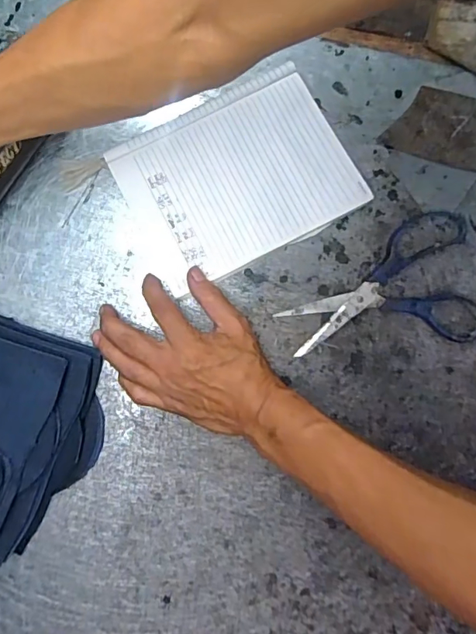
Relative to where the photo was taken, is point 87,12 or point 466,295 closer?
point 87,12

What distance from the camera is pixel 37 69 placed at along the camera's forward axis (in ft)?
0.827

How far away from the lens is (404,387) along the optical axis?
454 mm

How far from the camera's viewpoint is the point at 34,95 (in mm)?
263

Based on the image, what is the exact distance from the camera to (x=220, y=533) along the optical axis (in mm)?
449

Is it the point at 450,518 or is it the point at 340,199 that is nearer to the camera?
the point at 450,518

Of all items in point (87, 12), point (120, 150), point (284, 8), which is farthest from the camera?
point (120, 150)

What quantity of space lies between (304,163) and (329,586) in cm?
35.0

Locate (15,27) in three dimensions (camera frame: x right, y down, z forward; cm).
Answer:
(-22.2, -28.9, 39.1)

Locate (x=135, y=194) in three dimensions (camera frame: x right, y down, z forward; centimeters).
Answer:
(-9.7, -11.8, 41.3)

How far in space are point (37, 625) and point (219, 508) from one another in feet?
0.568

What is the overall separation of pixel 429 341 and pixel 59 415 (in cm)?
31.7

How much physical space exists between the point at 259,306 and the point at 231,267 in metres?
0.043

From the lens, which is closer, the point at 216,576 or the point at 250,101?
the point at 250,101

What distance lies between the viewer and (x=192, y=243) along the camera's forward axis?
0.420m

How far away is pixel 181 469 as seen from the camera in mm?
440

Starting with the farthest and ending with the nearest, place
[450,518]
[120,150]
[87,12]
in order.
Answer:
[120,150], [450,518], [87,12]

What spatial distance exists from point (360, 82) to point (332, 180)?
10.1cm

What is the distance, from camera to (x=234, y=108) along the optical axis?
40.7cm

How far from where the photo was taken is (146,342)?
1.304 ft

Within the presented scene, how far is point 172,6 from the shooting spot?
231 millimetres

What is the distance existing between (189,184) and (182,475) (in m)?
0.250

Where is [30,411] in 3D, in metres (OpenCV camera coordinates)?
(-0.162, 0.066, 0.369)
